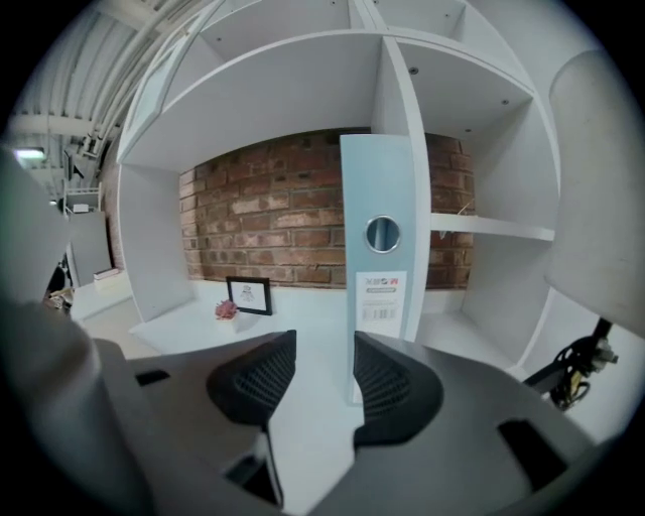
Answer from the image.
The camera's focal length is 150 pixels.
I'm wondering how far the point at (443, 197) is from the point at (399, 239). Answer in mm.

422

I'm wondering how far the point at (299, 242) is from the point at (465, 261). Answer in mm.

530

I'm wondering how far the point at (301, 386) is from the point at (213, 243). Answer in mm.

586

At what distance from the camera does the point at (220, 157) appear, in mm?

450

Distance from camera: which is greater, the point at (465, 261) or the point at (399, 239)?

point at (465, 261)

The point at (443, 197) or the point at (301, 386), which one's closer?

point at (301, 386)

